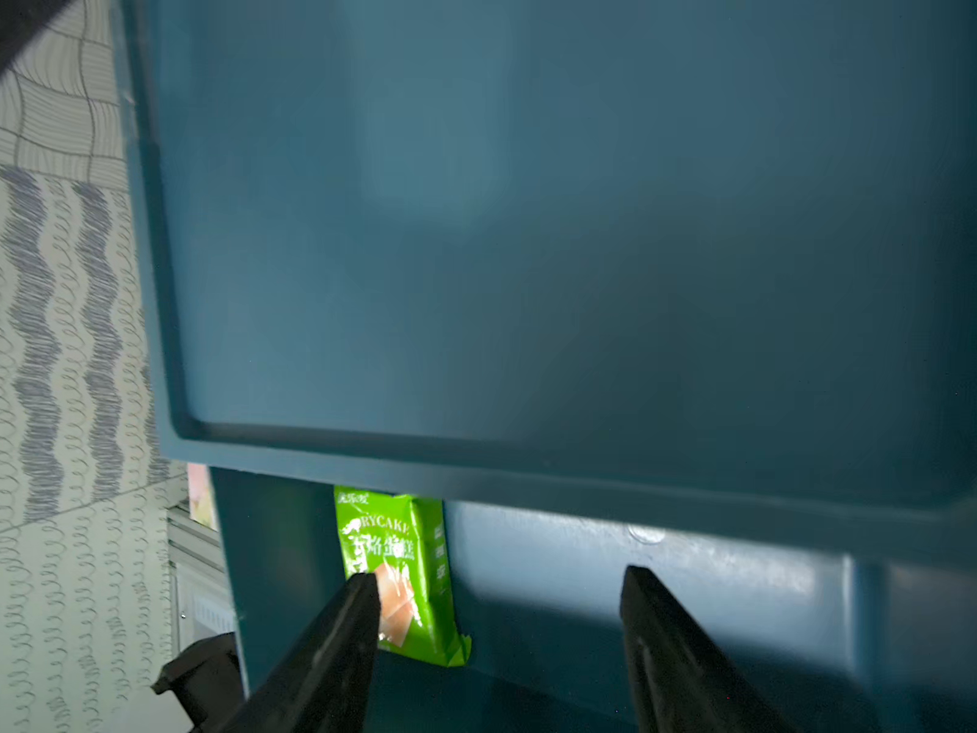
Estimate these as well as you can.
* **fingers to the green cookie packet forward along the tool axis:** 5cm
